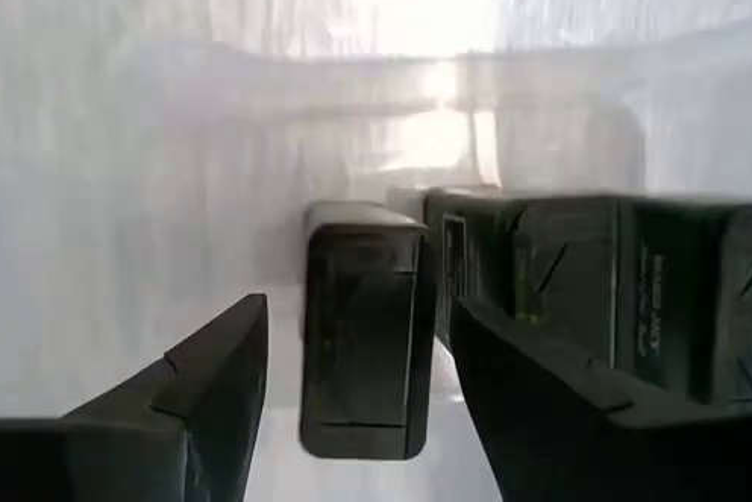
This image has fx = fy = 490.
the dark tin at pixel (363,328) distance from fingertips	4 millimetres
